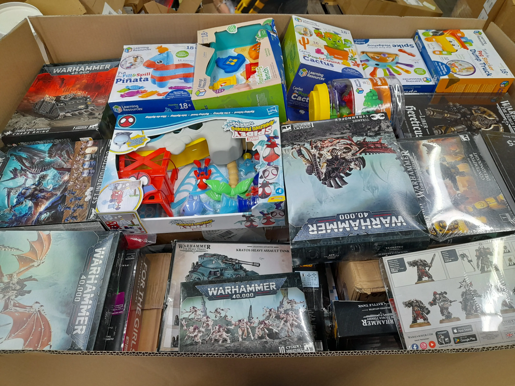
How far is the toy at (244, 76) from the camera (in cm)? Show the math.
Opposite edges: (197, 31), (284, 121)
Actual size ≈ 30.8 cm
Size in the image = √((284 - 197)² + (121 - 31)²) = 125 px
Focal length ≈ 370 px
Depth = focal length × actual size / size in the image = 370 × 30.8 / 125 = 91.2 cm
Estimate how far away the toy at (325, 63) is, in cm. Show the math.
Opposite edges: (306, 18), (306, 110)
Actual size ≈ 23.1 cm
Size in the image = 110 - 18 = 92 px
Depth = focal length × actual size / size in the image = 370 × 23.1 / 92 = 92.9 cm
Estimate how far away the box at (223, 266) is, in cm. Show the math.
Opposite edges: (169, 270), (292, 270)
Actual size ≈ 24.2 cm
Size in the image = 292 - 169 = 123 px
Depth = focal length × actual size / size in the image = 370 × 24.2 / 123 = 72.8 cm
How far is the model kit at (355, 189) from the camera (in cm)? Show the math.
Opposite edges: (343, 117), (360, 260)
Actual size ≈ 26.3 cm
Size in the image = √((360 - 343)² + (260 - 117)²) = 144 px
Depth = focal length × actual size / size in the image = 370 × 26.3 / 144 = 67.6 cm
